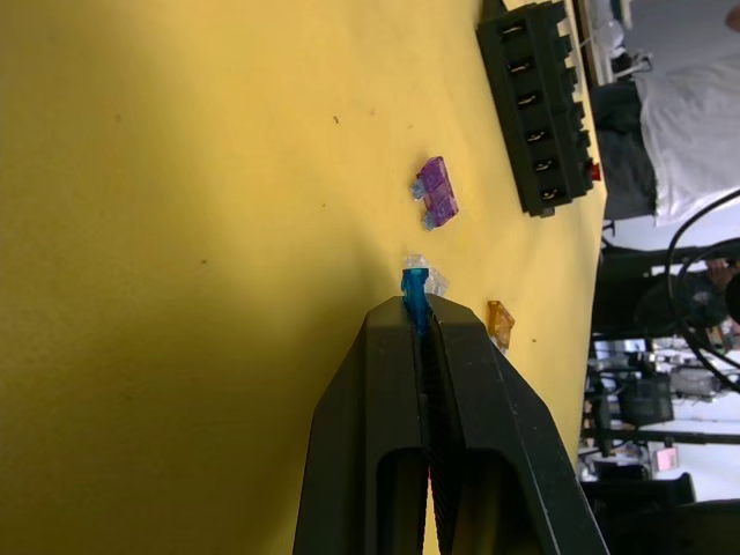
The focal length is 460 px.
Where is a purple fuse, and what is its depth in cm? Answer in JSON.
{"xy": [433, 185], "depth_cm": 13.6}
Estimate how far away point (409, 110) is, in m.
0.136
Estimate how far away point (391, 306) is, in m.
0.092
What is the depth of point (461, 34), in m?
0.182
